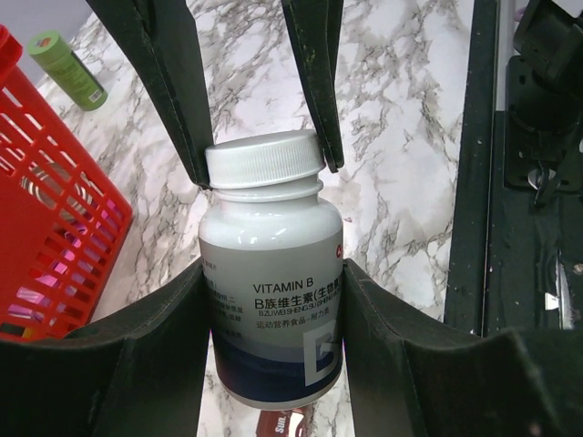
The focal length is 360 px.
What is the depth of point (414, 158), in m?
0.419
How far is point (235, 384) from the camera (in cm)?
12.1
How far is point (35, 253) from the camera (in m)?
0.310
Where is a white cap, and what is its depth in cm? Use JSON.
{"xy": [284, 157], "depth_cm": 10.2}
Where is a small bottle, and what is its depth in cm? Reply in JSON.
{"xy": [270, 237], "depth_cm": 10.3}
